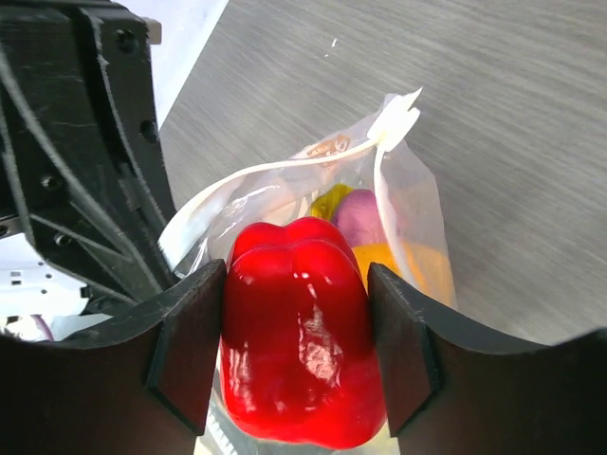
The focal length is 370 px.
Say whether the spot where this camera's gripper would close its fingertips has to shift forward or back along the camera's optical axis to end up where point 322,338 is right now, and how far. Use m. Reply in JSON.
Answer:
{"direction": "back", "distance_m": 0.029}

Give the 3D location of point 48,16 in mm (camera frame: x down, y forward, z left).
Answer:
(-67, 116, 81)

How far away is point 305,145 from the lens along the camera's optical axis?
469 millimetres

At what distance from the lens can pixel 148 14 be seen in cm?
59.2

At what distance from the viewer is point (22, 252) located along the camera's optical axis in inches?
16.13

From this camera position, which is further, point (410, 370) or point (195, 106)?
point (195, 106)

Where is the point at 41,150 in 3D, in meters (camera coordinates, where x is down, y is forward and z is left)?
(-0.029, 0.139, 0.100)

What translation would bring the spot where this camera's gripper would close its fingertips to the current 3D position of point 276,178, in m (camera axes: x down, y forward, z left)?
(-0.038, 0.008, 0.009)

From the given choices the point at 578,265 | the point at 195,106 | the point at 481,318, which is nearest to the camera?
the point at 578,265

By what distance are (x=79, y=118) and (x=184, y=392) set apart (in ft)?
0.357

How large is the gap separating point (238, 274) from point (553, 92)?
1.118ft

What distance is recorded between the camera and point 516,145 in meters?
0.337

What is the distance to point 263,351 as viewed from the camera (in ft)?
0.403

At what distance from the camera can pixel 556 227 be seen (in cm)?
31.2

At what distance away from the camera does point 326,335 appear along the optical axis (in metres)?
0.121

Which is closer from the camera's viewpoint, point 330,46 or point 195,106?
point 330,46

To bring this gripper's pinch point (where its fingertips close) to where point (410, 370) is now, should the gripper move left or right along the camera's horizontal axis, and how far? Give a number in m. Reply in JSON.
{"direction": "right", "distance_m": 0.019}

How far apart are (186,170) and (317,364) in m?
0.533

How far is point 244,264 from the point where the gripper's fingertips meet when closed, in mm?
27

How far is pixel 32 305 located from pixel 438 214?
43.6 cm

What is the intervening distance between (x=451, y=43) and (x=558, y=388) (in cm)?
42.7

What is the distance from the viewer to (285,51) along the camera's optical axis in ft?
1.675

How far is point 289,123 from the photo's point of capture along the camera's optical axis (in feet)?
1.602

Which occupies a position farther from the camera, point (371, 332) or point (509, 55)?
point (509, 55)

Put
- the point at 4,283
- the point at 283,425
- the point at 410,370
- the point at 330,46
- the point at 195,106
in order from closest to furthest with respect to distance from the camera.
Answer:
the point at 410,370, the point at 283,425, the point at 4,283, the point at 330,46, the point at 195,106

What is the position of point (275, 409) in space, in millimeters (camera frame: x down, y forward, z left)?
(59, 120, 10)
